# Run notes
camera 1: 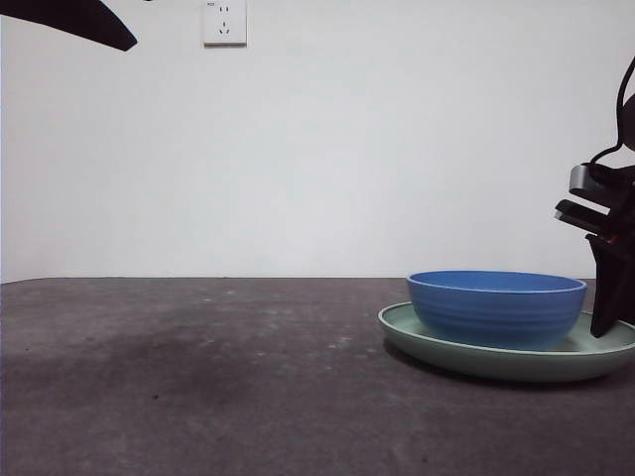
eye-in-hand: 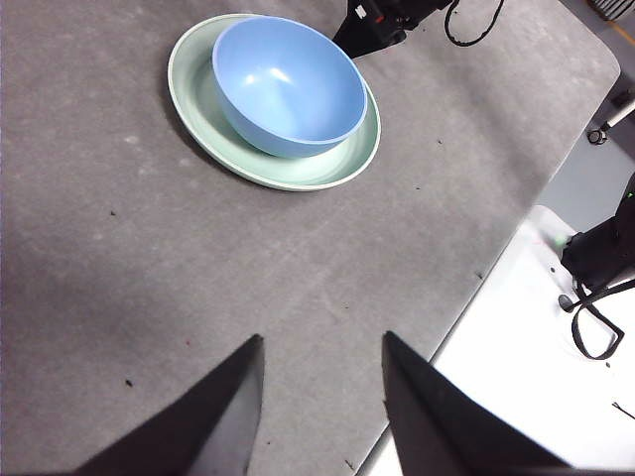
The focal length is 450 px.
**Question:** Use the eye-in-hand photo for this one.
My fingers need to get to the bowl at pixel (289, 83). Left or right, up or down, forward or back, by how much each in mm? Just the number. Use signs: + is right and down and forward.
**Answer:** [-37, -58, 370]

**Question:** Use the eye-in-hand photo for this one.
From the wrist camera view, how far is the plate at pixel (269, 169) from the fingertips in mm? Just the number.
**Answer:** 295

